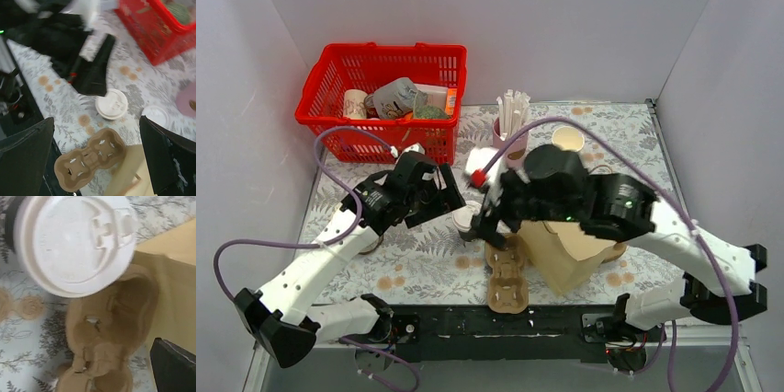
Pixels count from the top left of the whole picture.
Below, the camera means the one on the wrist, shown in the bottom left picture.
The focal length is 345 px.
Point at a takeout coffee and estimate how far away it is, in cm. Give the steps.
Pixel: (71, 233)
Opposite edges: (21, 265), (128, 199)
Apparent span = √((128 − 21)² + (265 − 199)²) = 126 px
Actual span ≈ 8.6 cm
Depth = focal length × actual span ÷ apparent span = 345 × 8.6 ÷ 126 = 23.5 cm
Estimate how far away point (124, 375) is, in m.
0.394
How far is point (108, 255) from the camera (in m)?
0.247
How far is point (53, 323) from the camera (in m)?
0.381
